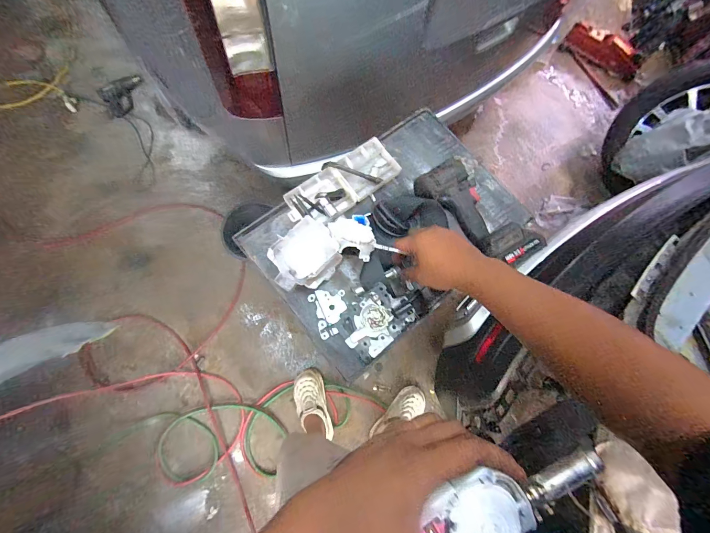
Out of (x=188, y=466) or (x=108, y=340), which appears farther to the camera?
(x=108, y=340)

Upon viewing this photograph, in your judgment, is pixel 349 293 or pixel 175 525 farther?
pixel 175 525

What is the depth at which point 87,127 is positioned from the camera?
1669mm

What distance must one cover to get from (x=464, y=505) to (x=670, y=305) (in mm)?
887

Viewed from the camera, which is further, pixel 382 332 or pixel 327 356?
pixel 327 356

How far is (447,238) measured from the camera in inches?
17.31

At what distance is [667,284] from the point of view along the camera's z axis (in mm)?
763

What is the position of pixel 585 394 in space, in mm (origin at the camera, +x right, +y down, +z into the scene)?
(240, 133, 318)

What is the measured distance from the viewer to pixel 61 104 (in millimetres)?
1630

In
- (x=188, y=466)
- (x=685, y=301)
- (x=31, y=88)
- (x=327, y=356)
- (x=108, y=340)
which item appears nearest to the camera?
(x=327, y=356)

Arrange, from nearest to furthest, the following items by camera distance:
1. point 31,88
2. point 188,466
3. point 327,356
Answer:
1. point 327,356
2. point 188,466
3. point 31,88

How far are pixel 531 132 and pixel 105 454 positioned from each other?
2.543 m

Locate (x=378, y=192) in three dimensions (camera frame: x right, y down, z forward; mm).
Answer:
(45, -143, 590)

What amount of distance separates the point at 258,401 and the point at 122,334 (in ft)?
2.024

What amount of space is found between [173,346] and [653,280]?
166.6 cm

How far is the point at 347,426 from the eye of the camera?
125.3cm

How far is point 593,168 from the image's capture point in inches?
62.69

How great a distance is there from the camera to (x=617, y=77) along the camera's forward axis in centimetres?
171.2

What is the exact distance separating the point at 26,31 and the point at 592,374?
2.935 m

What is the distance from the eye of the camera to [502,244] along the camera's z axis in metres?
0.495

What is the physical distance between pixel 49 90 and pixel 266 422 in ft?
6.662

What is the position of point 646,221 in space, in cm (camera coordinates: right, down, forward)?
(93.1, -14.3, 97.7)

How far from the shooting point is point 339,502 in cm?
22.1
